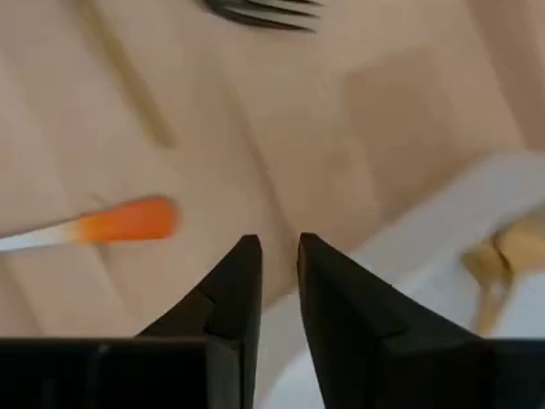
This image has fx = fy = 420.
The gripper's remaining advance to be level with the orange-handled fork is 9.0 centimeters.
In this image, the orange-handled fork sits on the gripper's left.
